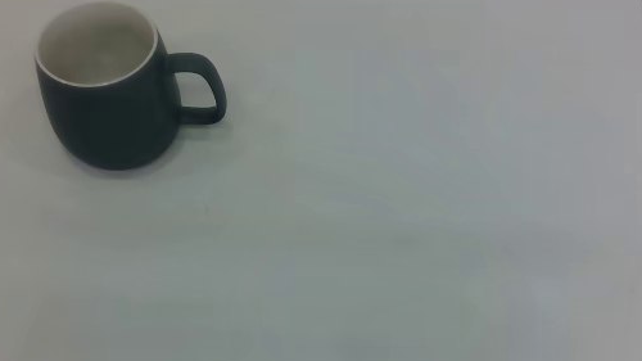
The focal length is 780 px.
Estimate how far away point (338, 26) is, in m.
0.631
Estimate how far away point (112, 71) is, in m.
0.552
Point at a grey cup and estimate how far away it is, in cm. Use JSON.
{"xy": [113, 90], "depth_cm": 49.8}
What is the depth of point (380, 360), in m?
0.498
